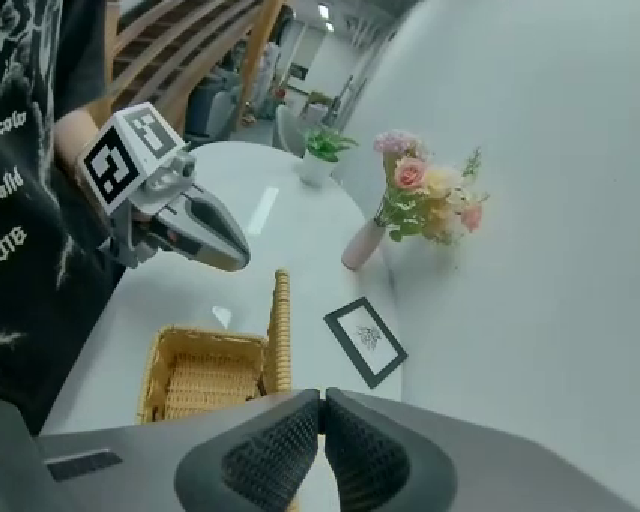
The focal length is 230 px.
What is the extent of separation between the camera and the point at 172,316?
0.306m

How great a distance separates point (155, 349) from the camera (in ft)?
0.617

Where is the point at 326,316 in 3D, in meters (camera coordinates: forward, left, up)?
(0.417, -0.013, -0.113)

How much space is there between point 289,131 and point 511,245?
1.336m

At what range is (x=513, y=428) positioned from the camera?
0.182 meters

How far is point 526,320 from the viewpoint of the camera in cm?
23.4

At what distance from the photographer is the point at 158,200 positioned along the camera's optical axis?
0.190 meters

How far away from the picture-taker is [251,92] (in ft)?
9.469

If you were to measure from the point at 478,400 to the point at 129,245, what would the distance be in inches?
18.88

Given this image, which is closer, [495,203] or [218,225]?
[218,225]

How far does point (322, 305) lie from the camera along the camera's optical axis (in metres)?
0.441

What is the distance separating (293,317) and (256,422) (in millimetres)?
334

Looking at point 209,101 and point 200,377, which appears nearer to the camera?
point 200,377

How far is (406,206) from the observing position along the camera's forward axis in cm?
33.7

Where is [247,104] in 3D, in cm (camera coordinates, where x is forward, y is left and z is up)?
(294.2, 105.1, 222.4)

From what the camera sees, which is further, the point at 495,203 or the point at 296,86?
the point at 296,86

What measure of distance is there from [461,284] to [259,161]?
0.689 metres
